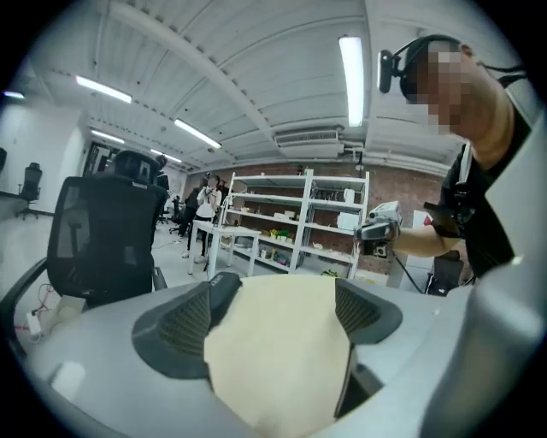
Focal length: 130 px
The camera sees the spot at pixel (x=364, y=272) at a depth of 210.7 centimetres.
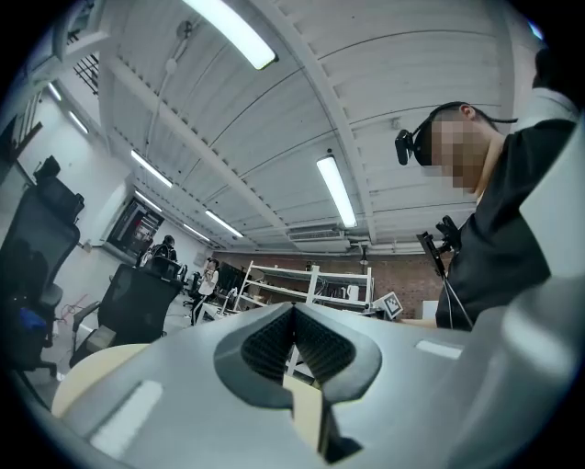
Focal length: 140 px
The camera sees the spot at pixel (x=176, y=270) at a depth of 104.3 centimetres.
